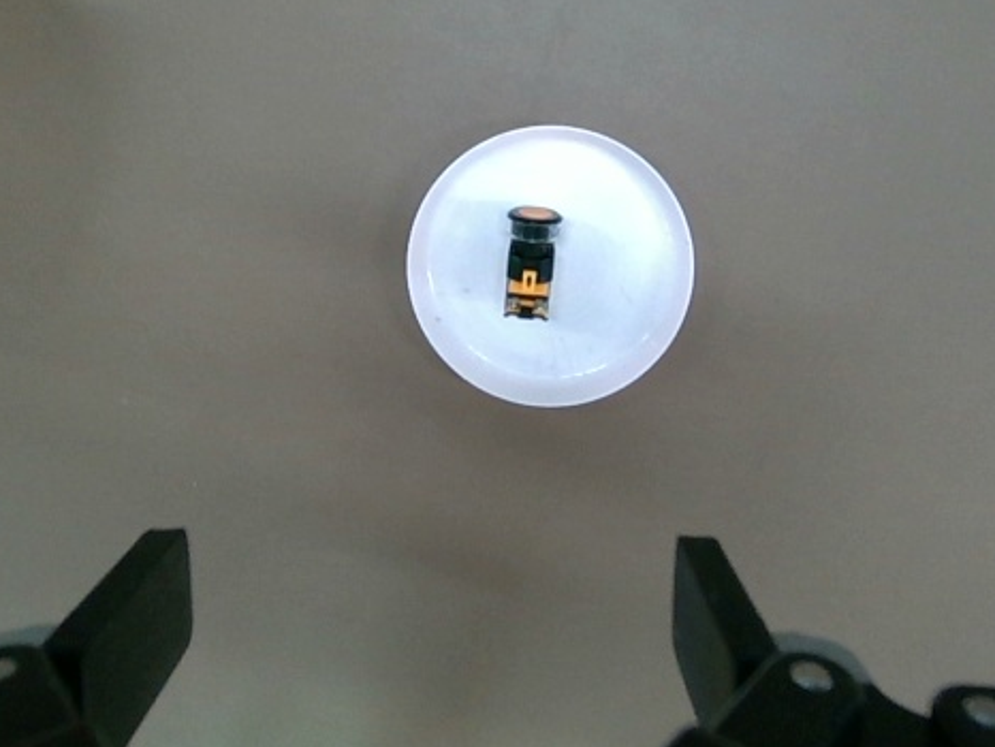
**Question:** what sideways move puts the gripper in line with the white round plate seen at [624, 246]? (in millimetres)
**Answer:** 100 millimetres to the right

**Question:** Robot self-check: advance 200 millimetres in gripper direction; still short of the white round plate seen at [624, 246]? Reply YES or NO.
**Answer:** YES

